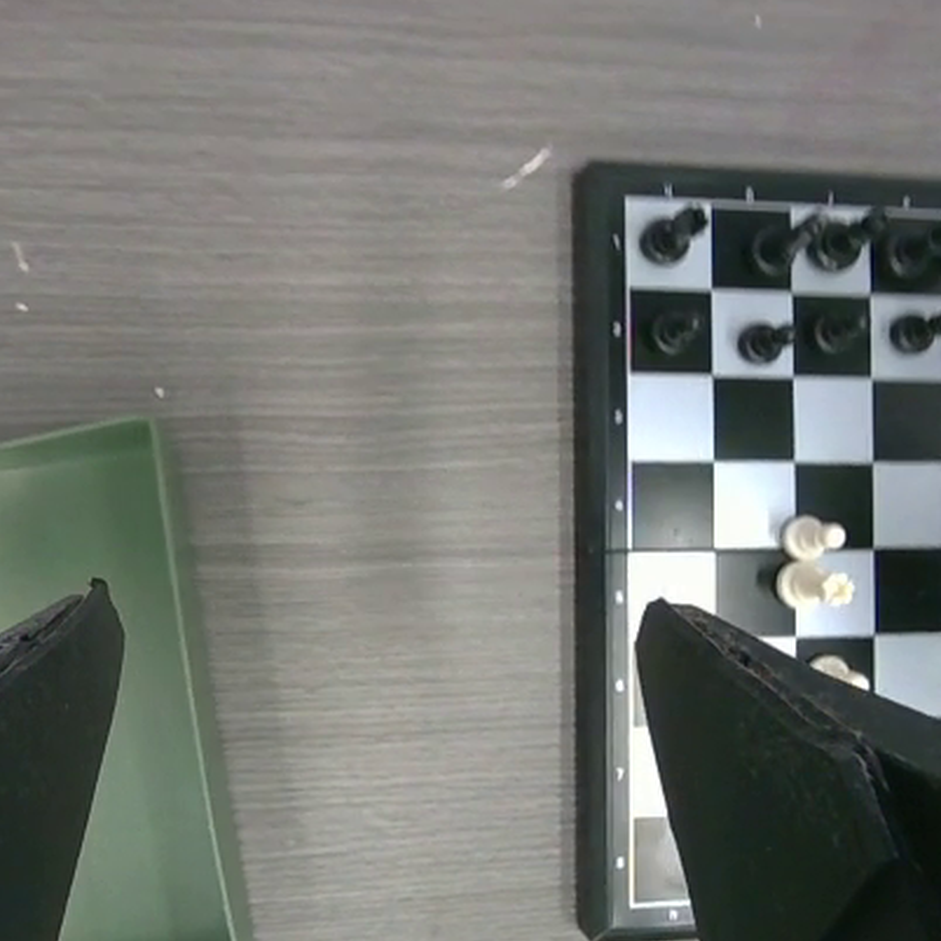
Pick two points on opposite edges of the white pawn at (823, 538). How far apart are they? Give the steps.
True span: about 2.2 cm
Edge pixels: (782, 538), (846, 538)
Span in the image = 846 - 782 = 64 px
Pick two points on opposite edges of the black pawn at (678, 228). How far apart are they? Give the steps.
True span: about 2.6 cm
Edge pixels: (648, 259), (699, 208)
Span in the image = sqrt((699 - 648)^2 + (259 - 208)^2) = 72 px
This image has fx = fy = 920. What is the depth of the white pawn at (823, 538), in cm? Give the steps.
Distance = focal length * true span / span in the image = 920 * 2.2 / 64 = 31.6 cm
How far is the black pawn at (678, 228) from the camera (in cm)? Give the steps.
Distance = focal length * true span / span in the image = 920 * 2.6 / 72 = 33.2 cm
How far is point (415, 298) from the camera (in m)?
0.338
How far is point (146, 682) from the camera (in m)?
0.323
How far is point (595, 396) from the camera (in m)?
0.331
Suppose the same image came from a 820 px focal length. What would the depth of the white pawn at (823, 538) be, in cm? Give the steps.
Distance = focal length * true span / span in the image = 820 * 2.2 / 64 = 28.2 cm
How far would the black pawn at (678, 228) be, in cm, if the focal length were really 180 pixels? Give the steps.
Distance = focal length * true span / span in the image = 180 * 2.6 / 72 = 6.5 cm
